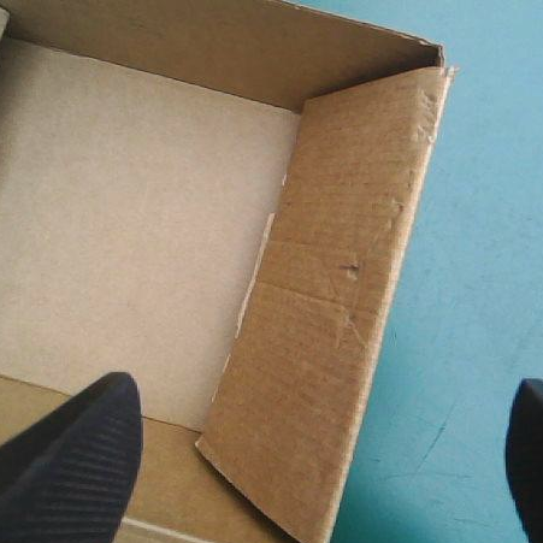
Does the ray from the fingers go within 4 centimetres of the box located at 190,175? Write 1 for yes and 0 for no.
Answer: 0
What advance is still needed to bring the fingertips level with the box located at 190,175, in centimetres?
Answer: The box located at 190,175: 21.0 centimetres.
